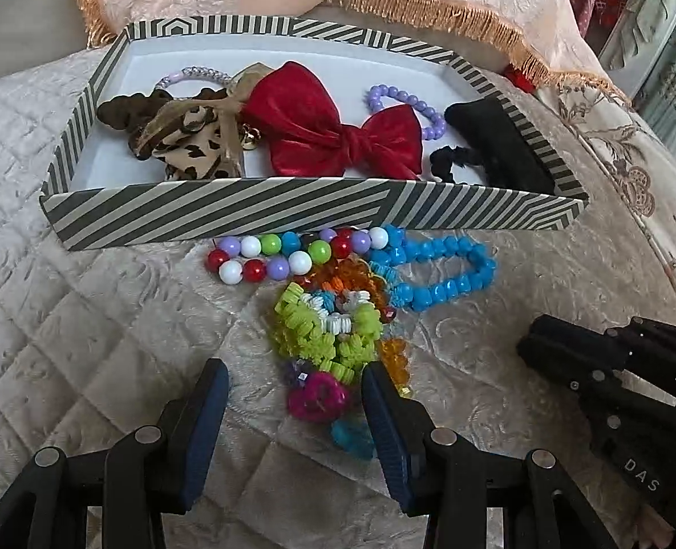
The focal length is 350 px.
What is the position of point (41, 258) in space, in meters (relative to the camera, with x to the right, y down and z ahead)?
(-0.136, -0.009, 0.120)

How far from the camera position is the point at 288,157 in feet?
0.553

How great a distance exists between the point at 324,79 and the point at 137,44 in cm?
17.0

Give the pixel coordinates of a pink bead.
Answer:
(318, 399)

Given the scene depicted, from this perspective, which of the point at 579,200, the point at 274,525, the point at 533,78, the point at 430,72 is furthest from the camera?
the point at 533,78

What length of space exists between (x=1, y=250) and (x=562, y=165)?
1.234ft

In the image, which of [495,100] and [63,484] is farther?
[495,100]

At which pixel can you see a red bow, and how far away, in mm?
(331, 128), 178 mm

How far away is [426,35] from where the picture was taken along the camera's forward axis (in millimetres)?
403

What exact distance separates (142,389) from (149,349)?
0.052 feet

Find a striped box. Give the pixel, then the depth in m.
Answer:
(310, 210), 0.149 m

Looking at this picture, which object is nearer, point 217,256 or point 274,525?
point 274,525

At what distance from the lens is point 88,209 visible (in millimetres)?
109

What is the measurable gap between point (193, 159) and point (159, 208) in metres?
0.026

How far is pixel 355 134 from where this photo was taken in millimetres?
181

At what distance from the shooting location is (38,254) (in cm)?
12.1

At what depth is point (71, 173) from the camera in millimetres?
126

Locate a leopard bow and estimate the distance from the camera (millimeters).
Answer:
(183, 137), 130 millimeters

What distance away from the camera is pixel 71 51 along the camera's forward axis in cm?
26.9

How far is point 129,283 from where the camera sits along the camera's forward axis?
0.419 ft

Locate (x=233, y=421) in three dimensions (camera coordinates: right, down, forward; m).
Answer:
(-0.035, 0.051, 0.110)
